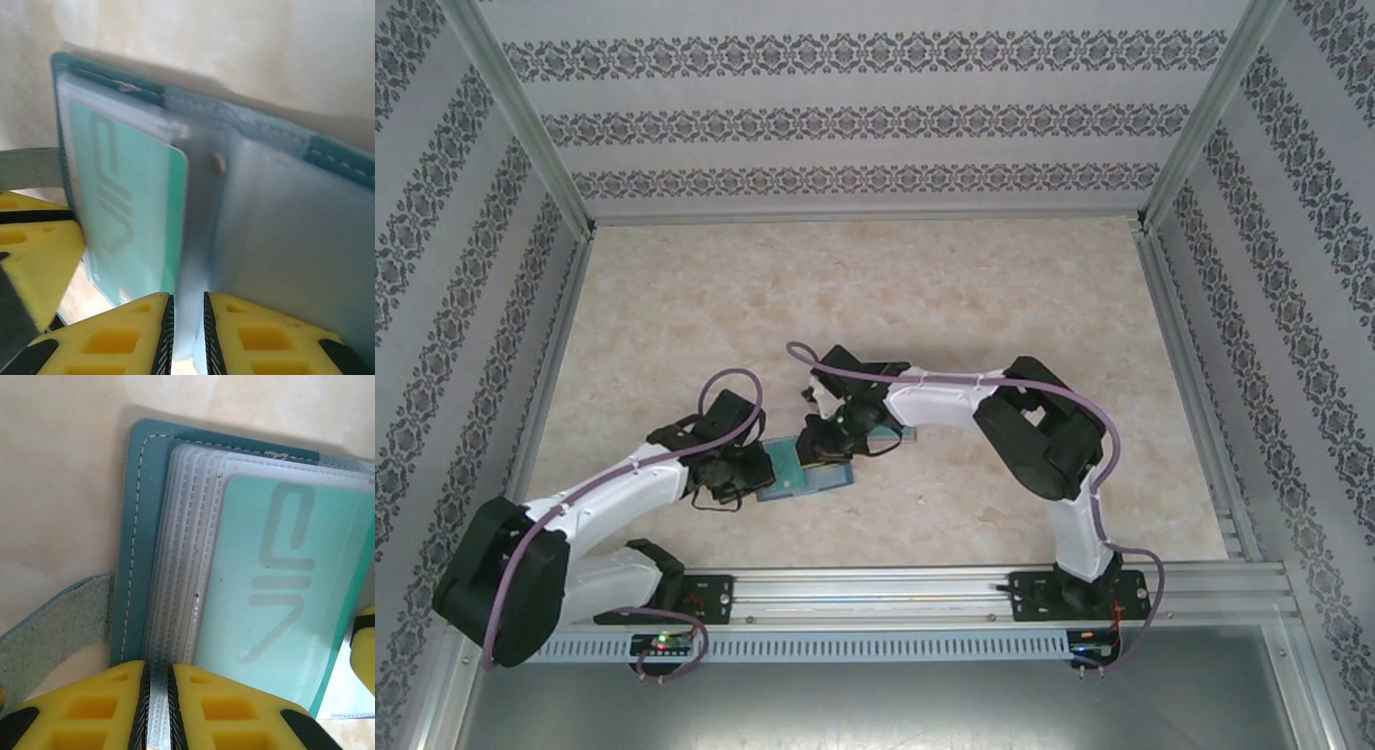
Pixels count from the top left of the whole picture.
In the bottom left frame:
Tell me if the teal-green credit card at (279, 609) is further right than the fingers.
yep

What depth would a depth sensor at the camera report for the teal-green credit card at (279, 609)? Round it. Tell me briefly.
I'd say 9 centimetres.

